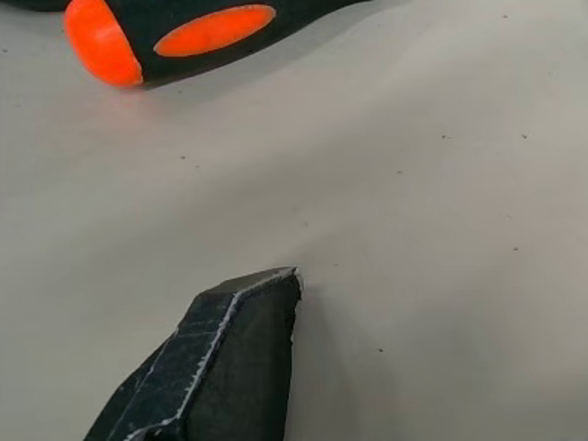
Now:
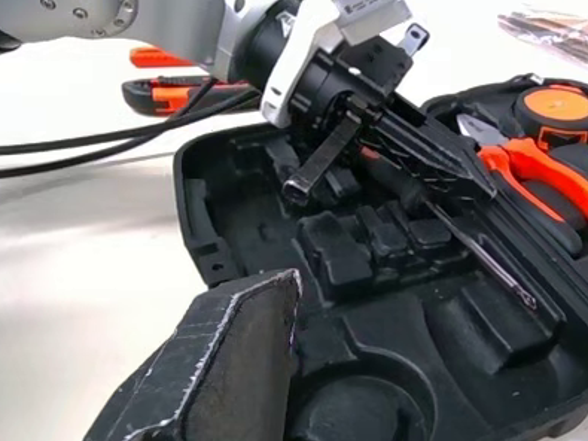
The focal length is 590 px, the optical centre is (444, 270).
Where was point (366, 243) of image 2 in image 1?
out of view
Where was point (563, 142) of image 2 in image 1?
out of view
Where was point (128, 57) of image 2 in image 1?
out of view
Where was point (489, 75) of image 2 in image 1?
out of view
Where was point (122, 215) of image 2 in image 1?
out of view
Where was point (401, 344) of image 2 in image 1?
out of view
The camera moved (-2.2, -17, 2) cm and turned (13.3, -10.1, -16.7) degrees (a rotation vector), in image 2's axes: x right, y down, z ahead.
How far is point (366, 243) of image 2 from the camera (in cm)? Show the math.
In image 1: out of view, so can't triangulate
Depth by eye ≈ 28.4 cm
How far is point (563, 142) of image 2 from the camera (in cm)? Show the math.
In image 1: out of view, so can't triangulate
Depth by eye ≈ 37.3 cm
